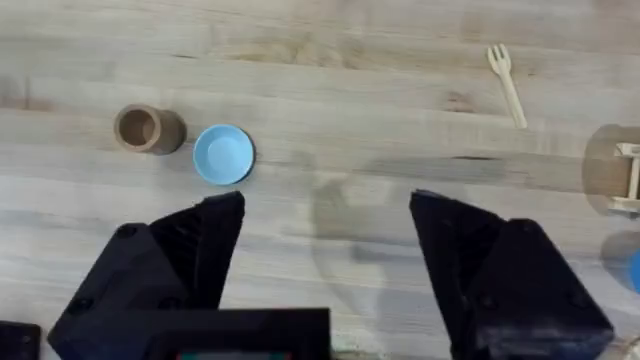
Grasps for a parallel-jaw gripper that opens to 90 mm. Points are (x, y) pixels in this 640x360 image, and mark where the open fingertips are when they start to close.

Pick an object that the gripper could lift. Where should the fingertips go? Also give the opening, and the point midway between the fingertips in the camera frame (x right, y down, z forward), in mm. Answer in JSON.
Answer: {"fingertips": [[143, 161], [159, 101]], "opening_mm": 78, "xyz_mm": [-218, -54, 460]}

